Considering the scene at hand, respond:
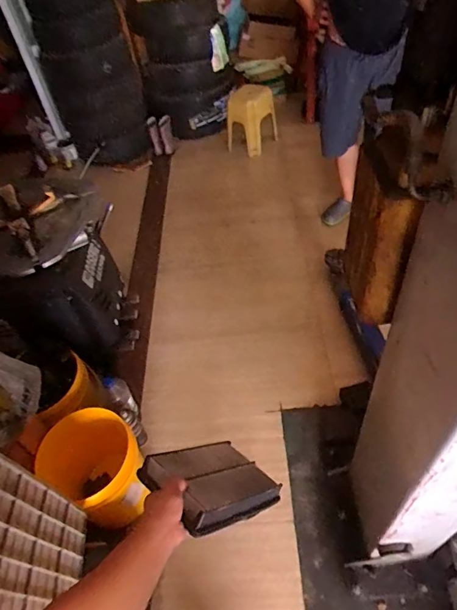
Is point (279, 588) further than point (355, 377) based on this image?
No

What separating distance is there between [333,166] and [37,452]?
6.737 feet

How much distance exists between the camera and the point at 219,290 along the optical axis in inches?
93.21

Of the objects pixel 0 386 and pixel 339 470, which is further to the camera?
pixel 339 470

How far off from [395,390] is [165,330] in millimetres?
1372

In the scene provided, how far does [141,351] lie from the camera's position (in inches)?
77.75

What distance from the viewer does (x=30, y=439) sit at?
1333 mm

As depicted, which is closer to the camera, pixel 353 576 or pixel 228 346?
pixel 353 576

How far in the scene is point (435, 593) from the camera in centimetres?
125.9

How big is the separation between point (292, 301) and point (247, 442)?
1232 mm

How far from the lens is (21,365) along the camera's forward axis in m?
1.040

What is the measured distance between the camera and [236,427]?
166.7 cm

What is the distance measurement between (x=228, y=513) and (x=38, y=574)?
0.467 meters

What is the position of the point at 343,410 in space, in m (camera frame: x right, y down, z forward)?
(0.456, 0.415, 1.653)

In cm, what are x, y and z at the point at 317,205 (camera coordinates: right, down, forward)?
(55.3, -61.4, 259.7)

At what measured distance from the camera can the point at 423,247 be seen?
0.678 meters

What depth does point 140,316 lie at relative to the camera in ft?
6.731

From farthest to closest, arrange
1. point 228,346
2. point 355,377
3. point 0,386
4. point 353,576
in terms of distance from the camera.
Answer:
point 228,346 > point 355,377 > point 353,576 > point 0,386

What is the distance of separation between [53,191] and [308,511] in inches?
59.69

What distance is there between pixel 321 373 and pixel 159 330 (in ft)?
2.625

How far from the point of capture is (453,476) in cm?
72.3

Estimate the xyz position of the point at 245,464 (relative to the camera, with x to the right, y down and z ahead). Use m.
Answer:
(0.035, 0.335, 0.880)

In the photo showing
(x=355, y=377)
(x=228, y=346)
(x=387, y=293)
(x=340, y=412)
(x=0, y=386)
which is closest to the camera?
(x=387, y=293)
